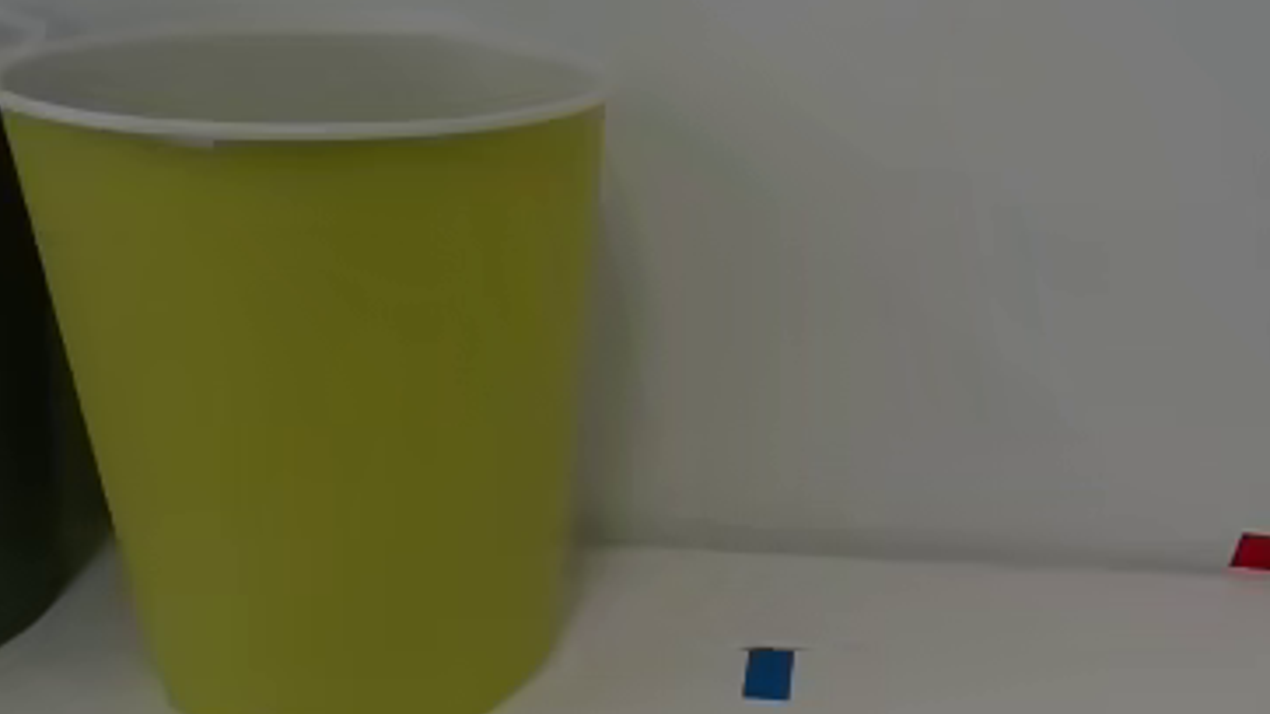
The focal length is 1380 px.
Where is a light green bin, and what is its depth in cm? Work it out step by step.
Position in the image: (341, 397)
Endpoints: (79, 394), (579, 386)
Apparent size = √((579 − 79)² + (394 − 386)²) = 500 px
Physical size ≈ 16.6 cm
Distance = focal length × physical size / apparent size = 1380 × 16.6 / 500 = 45.8 cm
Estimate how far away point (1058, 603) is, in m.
0.628
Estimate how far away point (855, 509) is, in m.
0.645
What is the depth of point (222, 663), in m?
0.476
